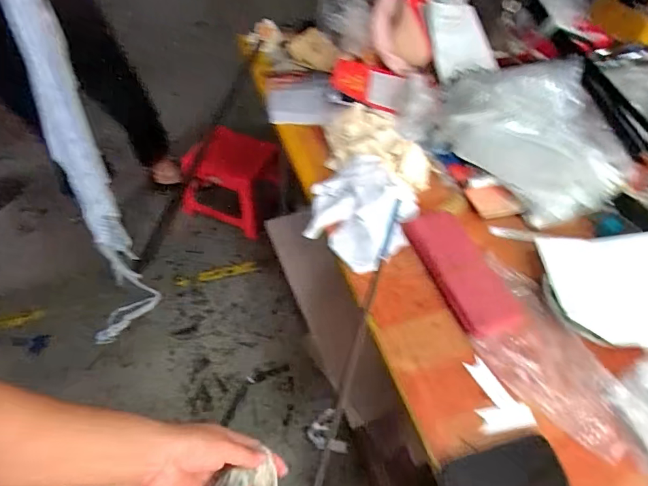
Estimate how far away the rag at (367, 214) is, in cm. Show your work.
Endpoints: (380, 158), (303, 236)
Actual span: about 21.5 cm
Span in the image = sqrt((380 - 303)^2 + (236 - 158)^2) = 110 px
Focal length: about 430 px
Distance from the camera = focal length * actual span / span in the image = 430 * 21.5 / 110 = 84.0 cm
